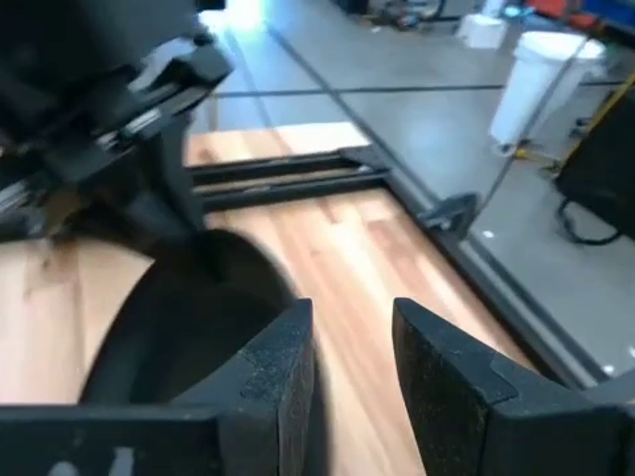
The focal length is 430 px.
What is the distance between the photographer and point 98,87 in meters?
0.18

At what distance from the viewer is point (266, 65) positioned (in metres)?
3.18

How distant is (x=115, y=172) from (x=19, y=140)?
38 millimetres

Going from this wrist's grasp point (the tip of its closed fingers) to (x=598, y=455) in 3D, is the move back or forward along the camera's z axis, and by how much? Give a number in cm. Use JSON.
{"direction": "back", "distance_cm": 6.7}

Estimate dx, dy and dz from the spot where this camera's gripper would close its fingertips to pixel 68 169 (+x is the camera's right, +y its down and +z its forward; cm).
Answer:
(-10.7, -4.6, 5.7)

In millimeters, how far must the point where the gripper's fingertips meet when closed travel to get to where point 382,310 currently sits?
348

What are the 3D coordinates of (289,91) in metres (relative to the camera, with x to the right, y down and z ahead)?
(-0.191, -0.982, 2.893)

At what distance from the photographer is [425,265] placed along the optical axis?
20.01 inches

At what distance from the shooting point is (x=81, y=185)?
0.17m

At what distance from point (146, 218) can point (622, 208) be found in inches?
98.12

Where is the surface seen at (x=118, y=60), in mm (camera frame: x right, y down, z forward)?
(-76, -67, 162)

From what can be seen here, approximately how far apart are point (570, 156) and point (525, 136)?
639 millimetres

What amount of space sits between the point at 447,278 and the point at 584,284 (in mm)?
1721

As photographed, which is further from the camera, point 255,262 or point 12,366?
point 12,366

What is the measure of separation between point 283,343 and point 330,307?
362 mm

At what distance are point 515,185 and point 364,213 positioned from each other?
2152 millimetres

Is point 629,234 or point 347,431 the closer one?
point 347,431

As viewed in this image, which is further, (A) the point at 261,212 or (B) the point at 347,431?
(A) the point at 261,212

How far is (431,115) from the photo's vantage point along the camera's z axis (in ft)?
9.79

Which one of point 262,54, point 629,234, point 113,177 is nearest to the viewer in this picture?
point 113,177

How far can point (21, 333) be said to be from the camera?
1.185 ft

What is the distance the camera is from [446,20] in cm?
462.9

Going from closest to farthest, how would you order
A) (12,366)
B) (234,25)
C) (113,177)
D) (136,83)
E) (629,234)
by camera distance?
1. (113,177)
2. (136,83)
3. (12,366)
4. (629,234)
5. (234,25)

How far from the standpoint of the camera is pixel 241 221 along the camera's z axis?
1.677 ft

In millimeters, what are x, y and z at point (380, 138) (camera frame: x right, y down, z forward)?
(382, -607, 2620)

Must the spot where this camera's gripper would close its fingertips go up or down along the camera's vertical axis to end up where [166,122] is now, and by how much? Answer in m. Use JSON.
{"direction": "up", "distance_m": 0.074}

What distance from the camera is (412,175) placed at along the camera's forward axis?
2370 mm
